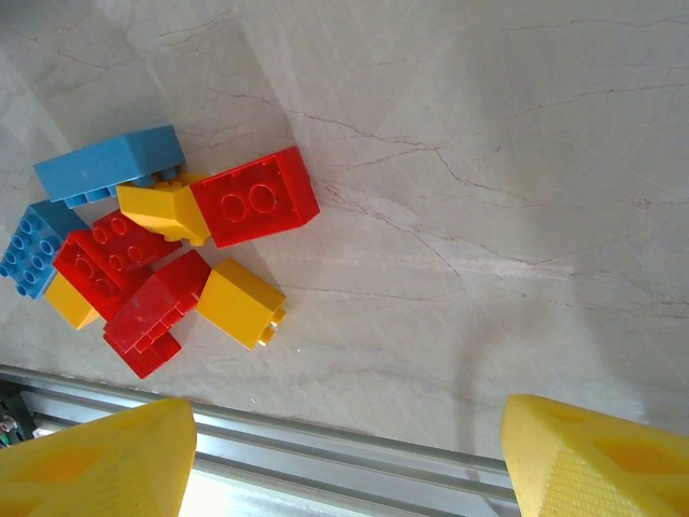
For an observer opposite the camera and looking at it, does the red lego at (254, 199) appear to the right of the blue lego at (82, 177)?
A) yes
B) no
B)
Which way should the camera pan to push the blue lego at (82, 177) out of the frame as quickly as possible: left or right?
A) right
B) left
A)
With 12 o'clock as straight ahead, which is closer to the direction of the yellow brick at (235, 301) for a viewer at the camera looking where it looks: 9 o'clock or 3 o'clock?
A) 3 o'clock
B) 9 o'clock
B)
